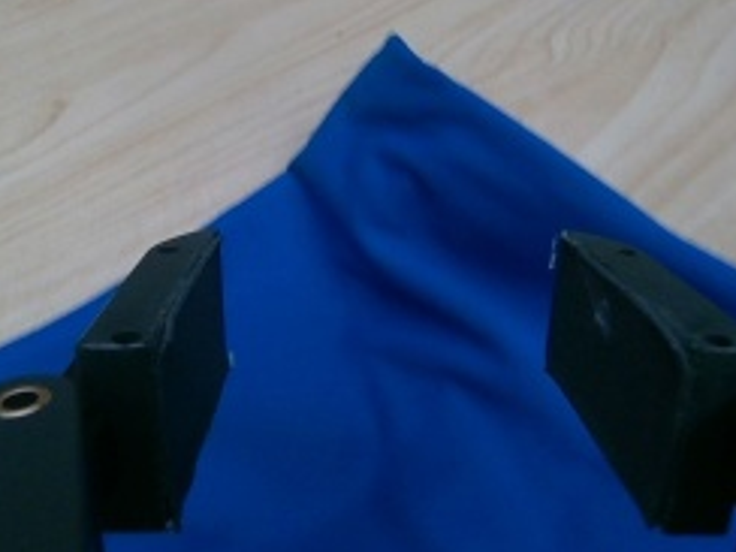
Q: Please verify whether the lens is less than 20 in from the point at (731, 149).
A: yes
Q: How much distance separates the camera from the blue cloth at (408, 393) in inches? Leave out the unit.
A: 6.6
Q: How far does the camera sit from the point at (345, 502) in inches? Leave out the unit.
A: 5.9
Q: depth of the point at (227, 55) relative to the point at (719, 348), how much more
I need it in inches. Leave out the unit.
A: 6.3
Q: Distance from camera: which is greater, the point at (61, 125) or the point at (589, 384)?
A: point at (61, 125)
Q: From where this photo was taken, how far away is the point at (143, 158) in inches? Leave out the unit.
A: 7.9
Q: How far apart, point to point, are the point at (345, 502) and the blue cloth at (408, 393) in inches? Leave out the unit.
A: 1.2
